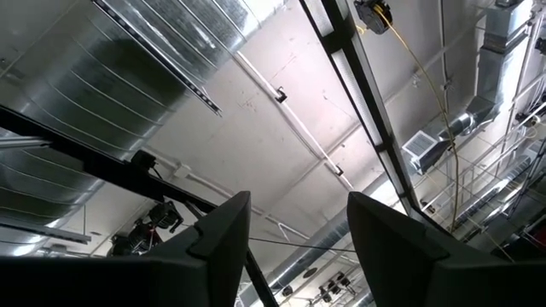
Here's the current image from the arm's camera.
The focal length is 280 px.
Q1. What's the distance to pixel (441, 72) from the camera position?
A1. 334.1 cm.

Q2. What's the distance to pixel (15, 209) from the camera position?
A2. 150.3 cm.

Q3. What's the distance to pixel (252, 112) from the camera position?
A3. 259.9 cm.

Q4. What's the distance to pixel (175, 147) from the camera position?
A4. 246.8 cm.

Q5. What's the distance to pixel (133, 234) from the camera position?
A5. 272.7 cm.

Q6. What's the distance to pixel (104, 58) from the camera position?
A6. 133.4 cm.

